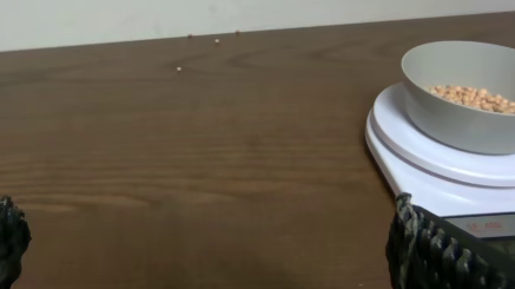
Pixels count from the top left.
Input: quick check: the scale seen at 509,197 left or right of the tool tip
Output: right
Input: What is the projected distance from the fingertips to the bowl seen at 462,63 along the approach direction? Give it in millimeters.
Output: approximately 254mm
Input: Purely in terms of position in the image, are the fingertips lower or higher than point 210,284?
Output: higher
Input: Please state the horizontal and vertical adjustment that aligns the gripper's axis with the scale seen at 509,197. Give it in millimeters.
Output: 214mm to the right, then 115mm down
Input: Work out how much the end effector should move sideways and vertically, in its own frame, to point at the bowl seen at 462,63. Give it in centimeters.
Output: 23.1cm to the right, then 5.7cm down
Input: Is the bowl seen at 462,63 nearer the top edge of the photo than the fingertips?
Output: yes
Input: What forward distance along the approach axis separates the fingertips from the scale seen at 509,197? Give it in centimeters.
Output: approximately 13.9cm
